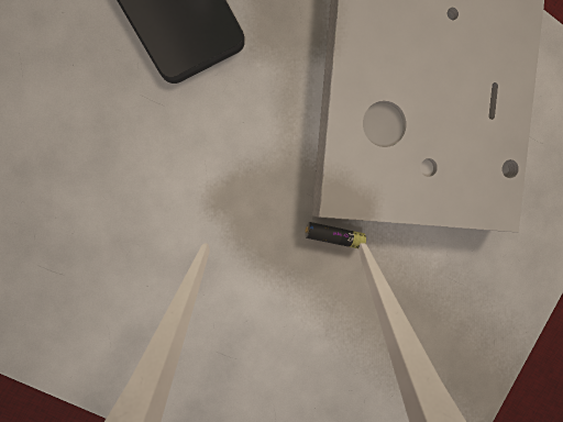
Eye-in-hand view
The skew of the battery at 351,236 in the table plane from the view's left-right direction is 12°.
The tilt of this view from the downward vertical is 7°.
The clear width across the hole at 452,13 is 0.01 meters.
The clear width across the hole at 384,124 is 0.04 meters.
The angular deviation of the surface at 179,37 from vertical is 90°.
